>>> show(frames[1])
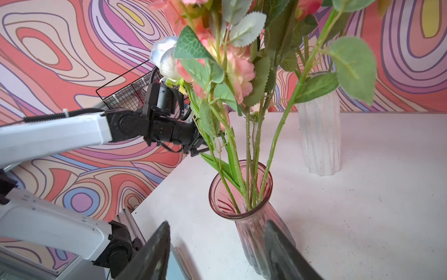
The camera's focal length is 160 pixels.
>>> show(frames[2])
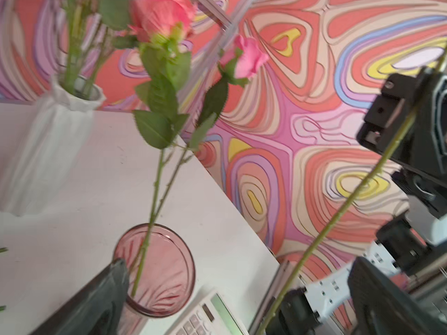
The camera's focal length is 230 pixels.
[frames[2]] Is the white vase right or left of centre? Left
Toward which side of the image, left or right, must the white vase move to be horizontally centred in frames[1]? Left
